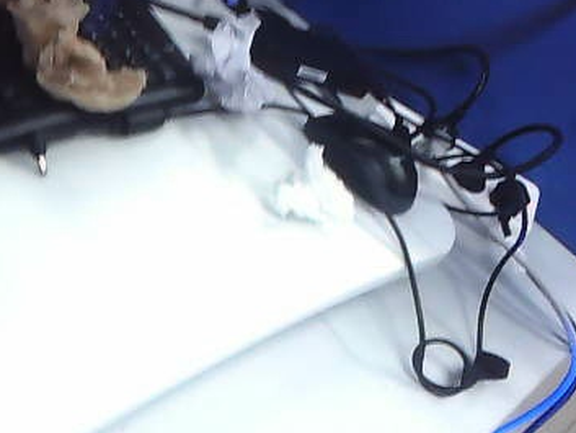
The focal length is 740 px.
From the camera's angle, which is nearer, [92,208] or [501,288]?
[92,208]

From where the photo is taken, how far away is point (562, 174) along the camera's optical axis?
2.529 ft

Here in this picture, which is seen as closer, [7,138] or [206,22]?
[7,138]

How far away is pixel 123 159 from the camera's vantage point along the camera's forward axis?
20.14 inches

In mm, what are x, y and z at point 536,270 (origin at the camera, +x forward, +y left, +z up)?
(735, -235, -52)

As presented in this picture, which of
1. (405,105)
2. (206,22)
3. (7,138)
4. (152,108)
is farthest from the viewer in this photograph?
(405,105)

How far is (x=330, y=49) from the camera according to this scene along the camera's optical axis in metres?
0.707

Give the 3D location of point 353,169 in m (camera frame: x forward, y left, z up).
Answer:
(0.584, -0.050, 0.036)

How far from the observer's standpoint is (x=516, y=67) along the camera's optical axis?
77.1 centimetres

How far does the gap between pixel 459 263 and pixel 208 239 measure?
0.896 ft

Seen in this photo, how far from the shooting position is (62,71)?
1.590 ft

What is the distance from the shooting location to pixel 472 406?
0.563 metres

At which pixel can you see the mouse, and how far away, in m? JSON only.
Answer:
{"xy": [364, 165], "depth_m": 0.579}

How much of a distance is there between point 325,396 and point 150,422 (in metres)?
0.131

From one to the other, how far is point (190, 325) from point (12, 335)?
10.5 cm

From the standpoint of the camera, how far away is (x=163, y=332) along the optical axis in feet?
1.394

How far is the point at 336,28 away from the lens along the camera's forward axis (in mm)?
895

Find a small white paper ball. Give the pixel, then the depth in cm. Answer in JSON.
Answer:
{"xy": [309, 188], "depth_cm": 57.5}

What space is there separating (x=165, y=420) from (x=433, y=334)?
24.6 cm
